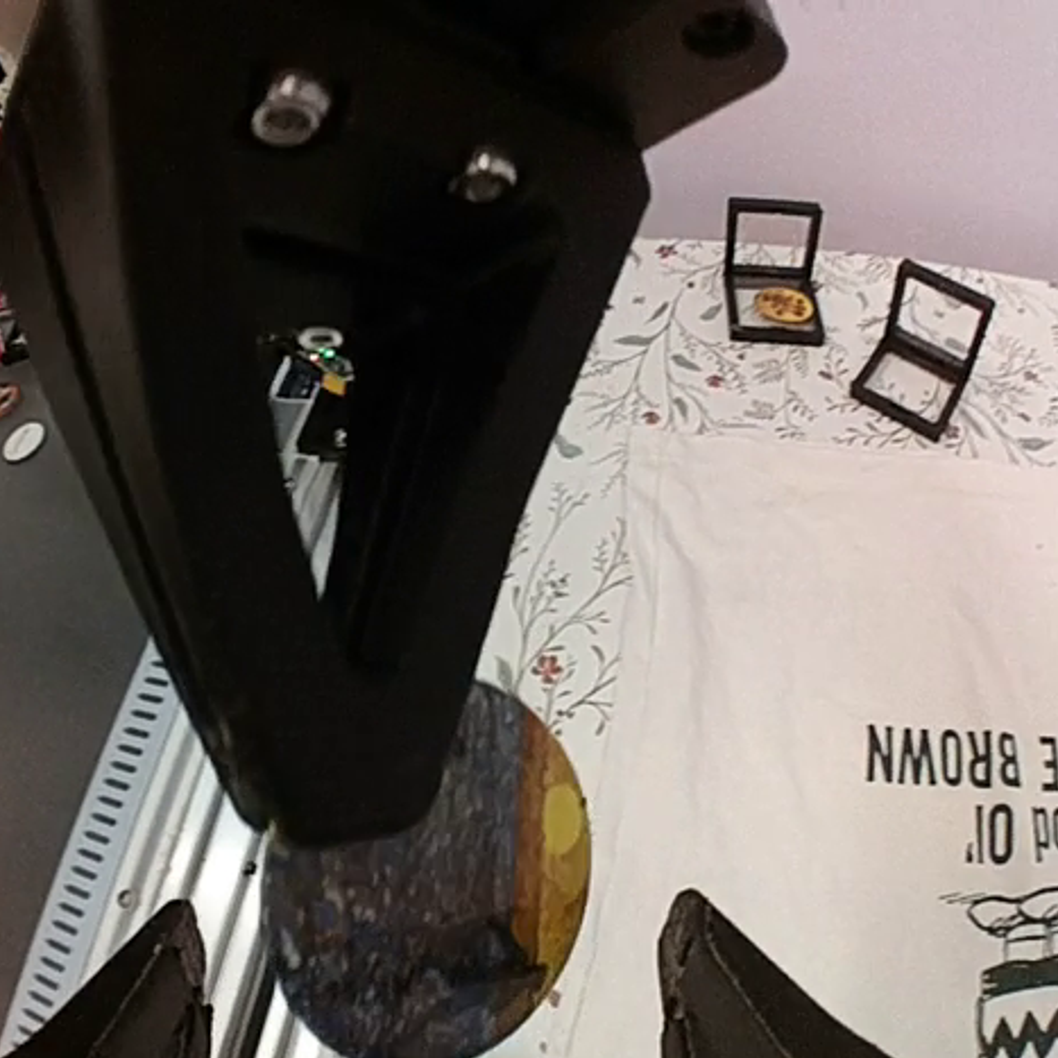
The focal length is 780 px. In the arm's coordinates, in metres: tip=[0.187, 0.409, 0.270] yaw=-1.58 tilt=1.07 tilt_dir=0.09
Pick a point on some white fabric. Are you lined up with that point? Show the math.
White fabric: pixel (830, 594)
Going straight down, the gripper lands at: (431, 939)
Error right in the image ~ 0.173 m
Error up in the image ~ 0.184 m
Image right, in the arm's axes = (cos(yaw), sin(yaw)) = (cos(-1.58), sin(-1.58)) = (-0.009, -1.000)
Image up, in the arm's axes = (-sin(yaw), cos(yaw)) = (1.000, -0.009)
Move = error right * image right + error up * image up = 0.173 * (-0.009, -1.000) + 0.184 * (1.000, -0.009) = (0.182, -0.175) m
New position = tip + move = (0.187, 0.409) + (0.182, -0.175) = (0.369, 0.234) m
Length of the move = sqrt(0.182**2 + (-0.175)**2) = 0.252 m
Lined up (within 0.02 m)? 0.252 >= 0.02, so no
